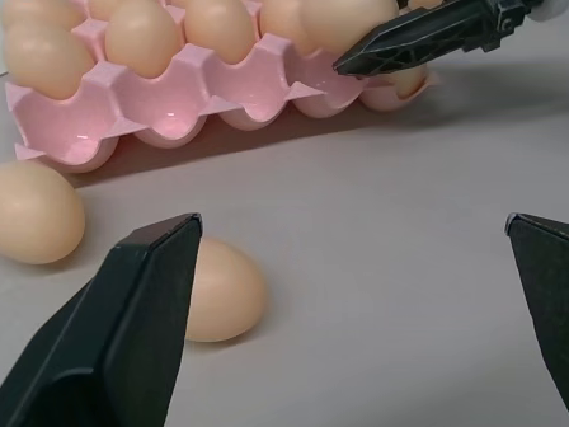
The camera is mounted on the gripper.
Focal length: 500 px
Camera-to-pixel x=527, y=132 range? 12.0 inches
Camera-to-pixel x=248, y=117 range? 10.0 inches
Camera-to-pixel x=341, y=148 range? 11.1 inches
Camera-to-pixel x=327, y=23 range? 10.4 inches
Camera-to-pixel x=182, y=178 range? 10.2 inches
